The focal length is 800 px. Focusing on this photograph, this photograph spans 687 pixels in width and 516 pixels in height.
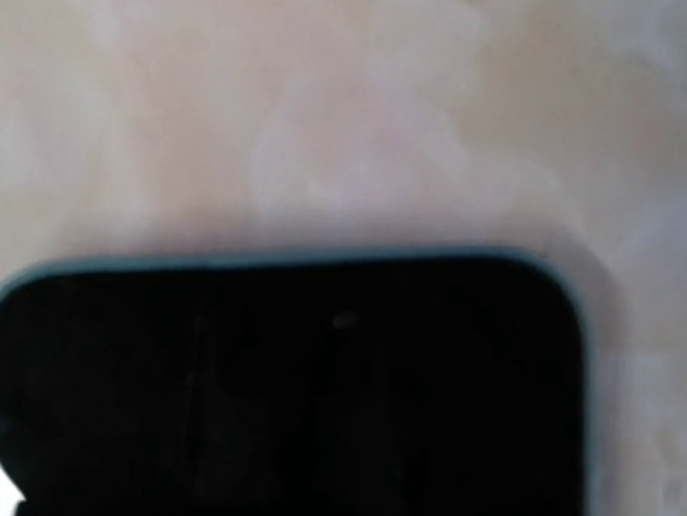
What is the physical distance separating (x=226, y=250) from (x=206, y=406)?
0.020 meters

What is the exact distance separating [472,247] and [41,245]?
0.054 meters

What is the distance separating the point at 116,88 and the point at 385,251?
0.127 ft

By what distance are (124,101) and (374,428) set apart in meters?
0.050

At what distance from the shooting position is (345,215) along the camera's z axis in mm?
99

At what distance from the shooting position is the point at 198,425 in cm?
8.9

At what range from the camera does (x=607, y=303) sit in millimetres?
103

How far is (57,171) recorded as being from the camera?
0.311 feet

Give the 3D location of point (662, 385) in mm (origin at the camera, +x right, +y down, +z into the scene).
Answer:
(43, 17, 104)

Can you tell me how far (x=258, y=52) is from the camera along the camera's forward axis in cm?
9.8

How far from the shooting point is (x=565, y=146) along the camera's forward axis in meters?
0.103

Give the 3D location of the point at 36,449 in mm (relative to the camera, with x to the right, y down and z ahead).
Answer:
(-35, 22, 88)

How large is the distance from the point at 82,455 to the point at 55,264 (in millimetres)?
23

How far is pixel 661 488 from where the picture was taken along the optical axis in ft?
0.342

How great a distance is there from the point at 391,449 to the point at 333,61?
0.048 m

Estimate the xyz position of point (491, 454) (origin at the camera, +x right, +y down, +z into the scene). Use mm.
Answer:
(18, 23, 94)

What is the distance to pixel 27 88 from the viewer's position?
9.4cm

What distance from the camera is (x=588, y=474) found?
3.88 inches
